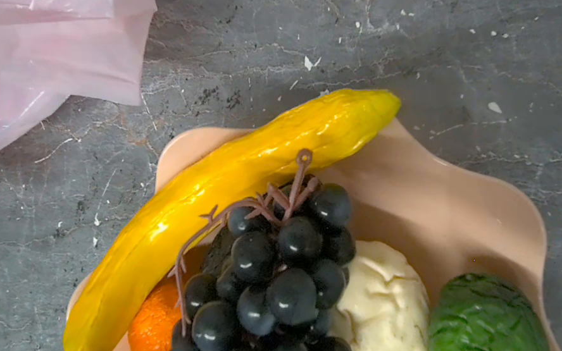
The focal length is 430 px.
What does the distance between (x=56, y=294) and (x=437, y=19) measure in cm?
31.5

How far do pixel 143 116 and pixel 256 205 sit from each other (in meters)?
0.17

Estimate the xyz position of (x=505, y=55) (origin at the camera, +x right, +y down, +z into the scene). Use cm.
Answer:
(14.7, -7.3, 25.7)

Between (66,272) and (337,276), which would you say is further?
(66,272)

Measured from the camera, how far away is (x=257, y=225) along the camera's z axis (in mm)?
180

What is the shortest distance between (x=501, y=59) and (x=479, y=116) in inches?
1.51

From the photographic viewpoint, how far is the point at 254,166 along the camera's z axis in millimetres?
207

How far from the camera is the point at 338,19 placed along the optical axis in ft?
0.94

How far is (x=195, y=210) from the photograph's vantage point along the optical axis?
21.9 cm

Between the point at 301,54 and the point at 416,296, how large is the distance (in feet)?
0.55

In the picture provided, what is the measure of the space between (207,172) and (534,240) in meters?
0.16

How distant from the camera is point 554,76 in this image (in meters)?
0.25

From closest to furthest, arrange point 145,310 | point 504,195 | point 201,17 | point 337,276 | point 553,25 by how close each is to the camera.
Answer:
point 337,276
point 504,195
point 145,310
point 553,25
point 201,17

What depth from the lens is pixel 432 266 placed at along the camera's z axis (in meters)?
0.24

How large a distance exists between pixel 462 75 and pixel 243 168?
158 mm

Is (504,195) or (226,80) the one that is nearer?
(504,195)

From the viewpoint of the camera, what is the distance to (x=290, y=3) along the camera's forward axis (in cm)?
29.7

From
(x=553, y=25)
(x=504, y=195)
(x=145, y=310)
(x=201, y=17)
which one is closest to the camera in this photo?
(x=504, y=195)

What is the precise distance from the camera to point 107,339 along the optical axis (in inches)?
8.41

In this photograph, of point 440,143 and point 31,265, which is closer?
point 440,143

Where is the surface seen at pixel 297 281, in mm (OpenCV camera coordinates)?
(7, 35, 158)

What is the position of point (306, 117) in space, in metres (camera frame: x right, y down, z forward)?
(0.012, -0.026, 0.195)

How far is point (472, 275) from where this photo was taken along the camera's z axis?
20.1 cm
